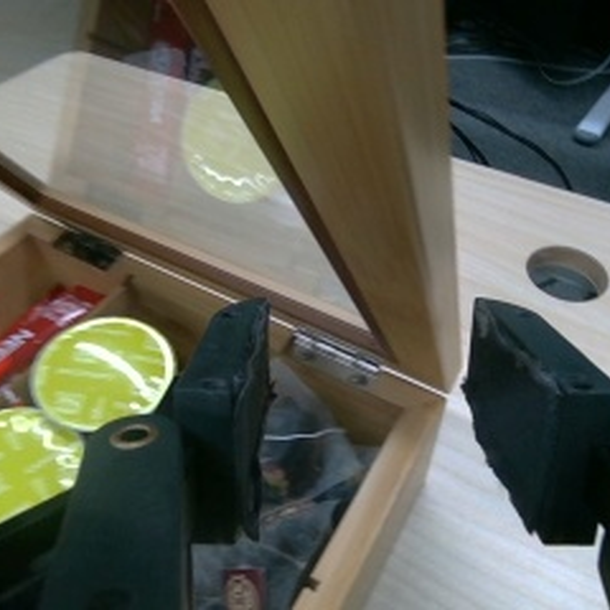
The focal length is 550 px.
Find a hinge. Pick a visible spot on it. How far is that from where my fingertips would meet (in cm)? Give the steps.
Where the fingertips would meet: at (365, 336), depth ≈ 11.2 cm
Hinge: at (329, 357), depth ≈ 21.9 cm
Forward = object depth − fingertip depth = 21.9 − 11.2 = 10.7 cm
Right of the fingertips ≈ -0.6 cm
Down from the fingertips ≈ 1.4 cm
Total distance = √(forward² + right² + down²) = √(10.7² + (-0.6)² + 1.4²) = 10.8 cm
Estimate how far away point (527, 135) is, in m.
1.567
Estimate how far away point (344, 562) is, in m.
0.167
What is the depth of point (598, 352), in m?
0.308
